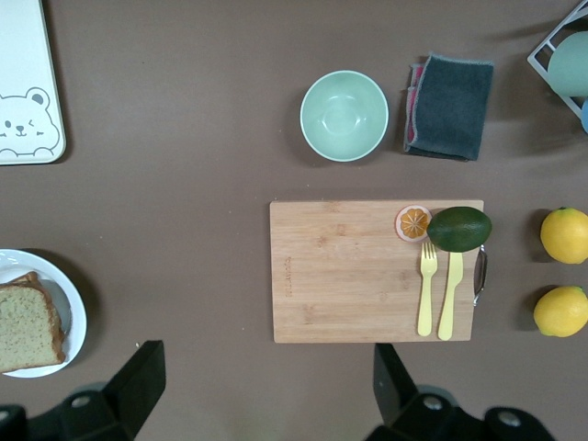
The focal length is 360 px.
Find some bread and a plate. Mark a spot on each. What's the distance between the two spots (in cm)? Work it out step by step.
Bread: at (28, 326), depth ≈ 55.2 cm
Plate: at (73, 317), depth ≈ 58.0 cm
Offset across the image ≈ 5.3 cm
Depth offset = 58.0 − 55.2 = 2.8 cm
Straight-line distance = √(offset across the image² + depth offset²) = √(5.3² + 2.8²) = 6.0 cm
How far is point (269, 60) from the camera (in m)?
0.52
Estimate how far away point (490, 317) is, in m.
0.60
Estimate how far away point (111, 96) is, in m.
0.54
